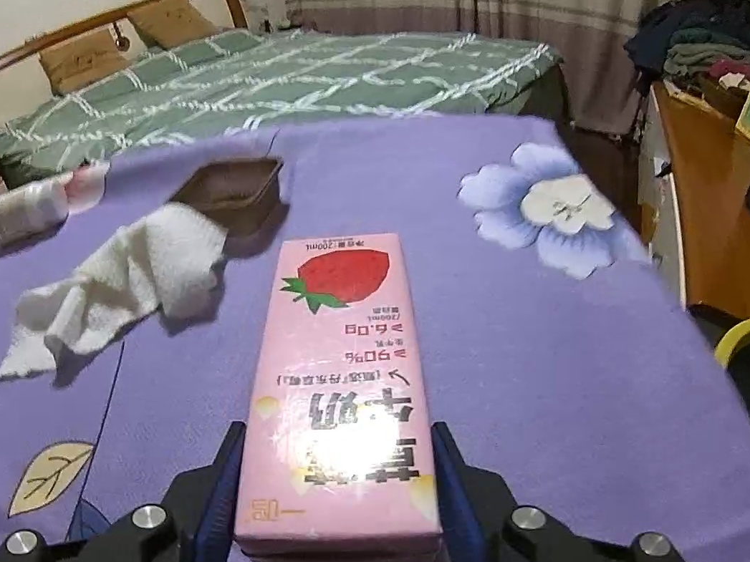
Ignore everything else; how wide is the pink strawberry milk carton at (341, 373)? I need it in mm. approx. 46 mm
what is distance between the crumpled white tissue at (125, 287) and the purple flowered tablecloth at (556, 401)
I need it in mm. approx. 229 mm
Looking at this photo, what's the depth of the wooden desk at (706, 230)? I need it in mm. approx. 524 mm
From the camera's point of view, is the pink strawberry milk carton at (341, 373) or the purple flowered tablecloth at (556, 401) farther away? the purple flowered tablecloth
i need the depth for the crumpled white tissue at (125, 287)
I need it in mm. approx. 233 mm
